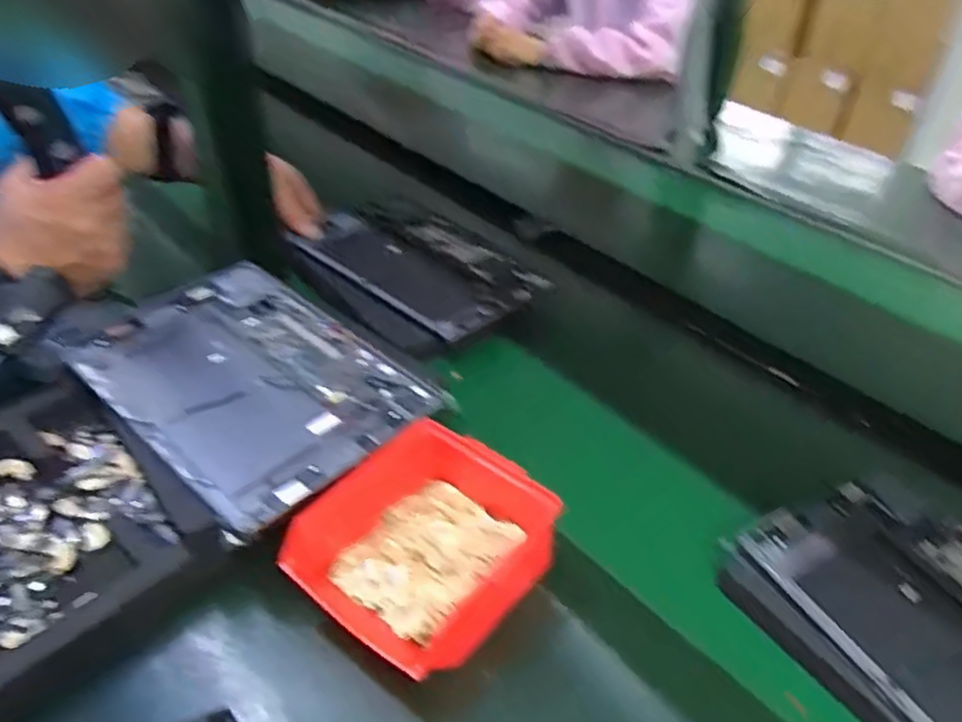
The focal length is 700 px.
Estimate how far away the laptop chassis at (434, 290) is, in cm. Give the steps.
Edges: (290, 236), (549, 286)
Physical size ≈ 29.2 cm
Apparent size = √((549 − 290)² + (286 − 236)²) = 264 px
Depth = focal length × physical size / apparent size = 700 × 29.2 / 264 = 77.4 cm
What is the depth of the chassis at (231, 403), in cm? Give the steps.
Edges: (61, 351), (449, 403)
Physical size ≈ 30.3 cm
Apparent size = √((449 − 61)² + (403 − 351)²) = 391 px
Depth = focal length × physical size / apparent size = 700 × 30.3 / 391 = 54.2 cm
